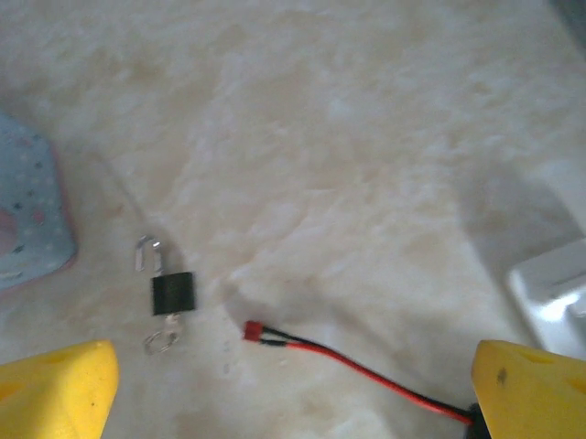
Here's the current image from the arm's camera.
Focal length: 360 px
Depth reading at the padlock seen at (173, 294)?
[a] 10.1 inches [b] 4.8 inches
a
Depth reading at the point at (394, 263)?
[a] 5.8 inches [b] 9.9 inches [c] 3.4 inches
b
Depth reading at the point at (122, 173)?
[a] 5.6 inches [b] 53.2 inches [c] 11.9 inches [d] 25.2 inches
c
Depth reading at the point at (336, 356)?
[a] 9.1 inches [b] 5.5 inches [c] 15.0 inches
a
Depth reading at the point at (6, 135)?
[a] 10.3 inches [b] 6.0 inches [c] 3.5 inches [d] 2.0 inches
a
Depth reading at the point at (178, 133)?
[a] 16.8 inches [b] 12.0 inches
b
Measure how far the padlock seen at (173, 294) and the point at (147, 315) are from each other.
[a] 1.2 inches [b] 2.0 inches [c] 0.7 inches
a
